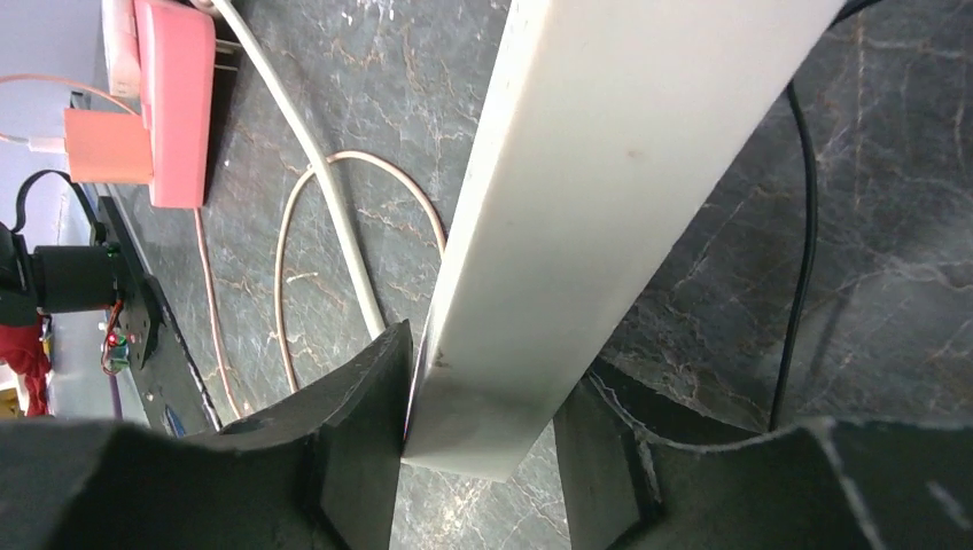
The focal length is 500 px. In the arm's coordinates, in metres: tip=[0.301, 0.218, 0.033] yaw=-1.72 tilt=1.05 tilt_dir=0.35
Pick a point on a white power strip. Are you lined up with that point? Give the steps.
White power strip: pixel (620, 172)
Spot straight below the gripper: (529, 324)
Error right in the image: about 0.065 m
Error up in the image: about 0.034 m
Image right, in the arm's axes = (cos(yaw), sin(yaw)) = (cos(-1.72), sin(-1.72)) = (-0.149, -0.989)
Image up, in the arm's axes = (-sin(yaw), cos(yaw)) = (0.989, -0.149)
Move = error right * image right + error up * image up = 0.065 * (-0.149, -0.989) + 0.034 * (0.989, -0.149) = (0.024, -0.069) m
Target = tip + move = (0.301, 0.218) + (0.024, -0.069) = (0.325, 0.149) m
Distance to move = sqrt(0.024^2 + (-0.069)^2) = 0.073 m
Lined up (within 0.02 m)? 0.073 >= 0.02, so no
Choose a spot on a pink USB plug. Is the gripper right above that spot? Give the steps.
Pink USB plug: pixel (109, 147)
Spot straight below the gripper: (529, 324)
Error right in the image: about -0.273 m
Error up in the image: about 0.092 m
Image right, in the arm's axes = (cos(yaw), sin(yaw)) = (cos(-1.72), sin(-1.72)) = (-0.149, -0.989)
Image up, in the arm's axes = (-sin(yaw), cos(yaw)) = (0.989, -0.149)
Move = error right * image right + error up * image up = -0.273 * (-0.149, -0.989) + 0.092 * (0.989, -0.149) = (0.132, 0.256) m
Target = tip + move = (0.301, 0.218) + (0.132, 0.256) = (0.433, 0.474) m
Distance to move = sqrt(0.132^2 + 0.256^2) = 0.288 m
Lined up (within 0.02 m)? 0.288 >= 0.02, so no
